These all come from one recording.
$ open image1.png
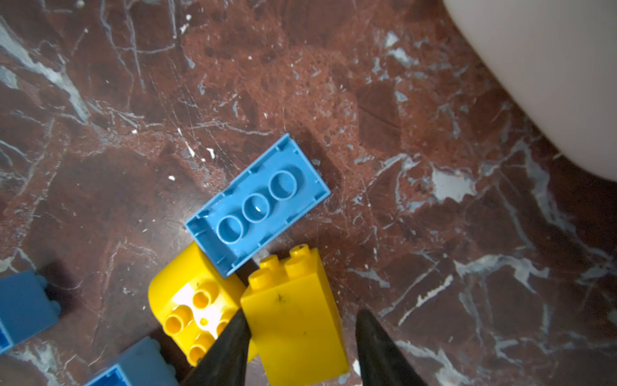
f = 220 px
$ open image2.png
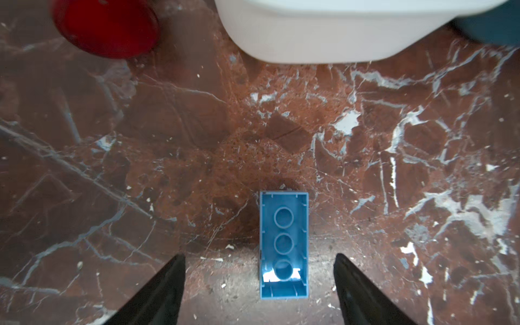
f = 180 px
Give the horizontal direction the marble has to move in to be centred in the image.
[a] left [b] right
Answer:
b
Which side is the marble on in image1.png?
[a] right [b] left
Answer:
a
